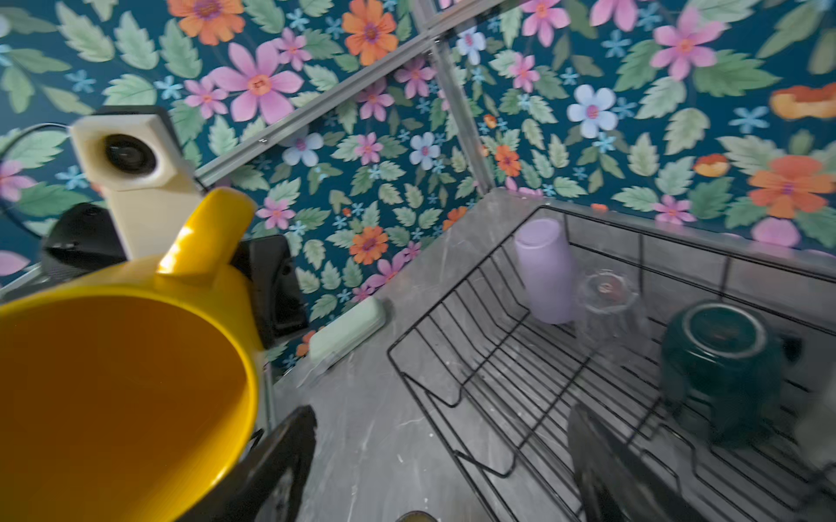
If a robot that mixes up left and right were told to grab the one on the right in this view, which of the lilac tumbler seen at [547, 263] or the teal mug seen at [724, 349] would it grab?
Answer: the lilac tumbler
Would the teal mug seen at [724, 349] have to move rightward in the picture to reach its centre?
Answer: no
Measuring distance in pixels from the image's bottom edge, which of the teal mug seen at [724, 349] or the lilac tumbler seen at [547, 263] is closer?
Answer: the teal mug
Advising a photographer using on-camera flash on two matching objects: which risks being underexposed, the lilac tumbler seen at [547, 263] or the teal mug seen at [724, 349]?
Answer: the lilac tumbler
